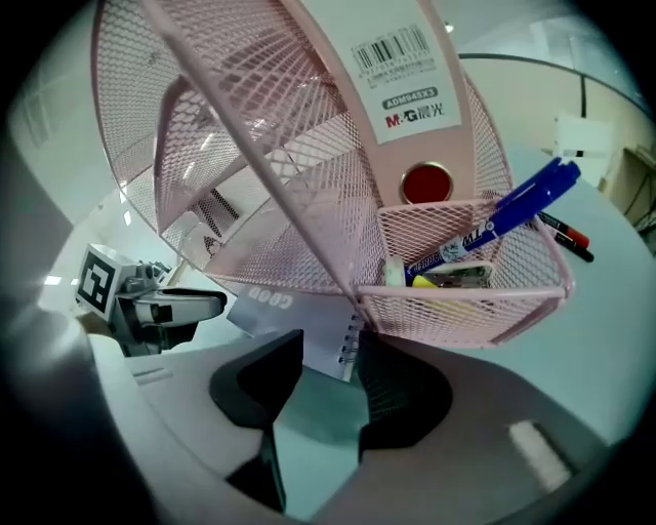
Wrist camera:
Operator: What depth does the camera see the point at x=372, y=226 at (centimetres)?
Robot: Approx. 9.3 centimetres.
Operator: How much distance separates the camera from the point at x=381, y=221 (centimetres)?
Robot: Approx. 9.9 centimetres.
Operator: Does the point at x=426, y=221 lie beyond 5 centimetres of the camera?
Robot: Yes.
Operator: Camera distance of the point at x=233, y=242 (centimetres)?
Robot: Approx. 19.6 centimetres.
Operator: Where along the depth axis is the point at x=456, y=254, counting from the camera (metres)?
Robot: Approx. 0.074 metres.
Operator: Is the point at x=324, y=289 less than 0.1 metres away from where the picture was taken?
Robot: Yes.
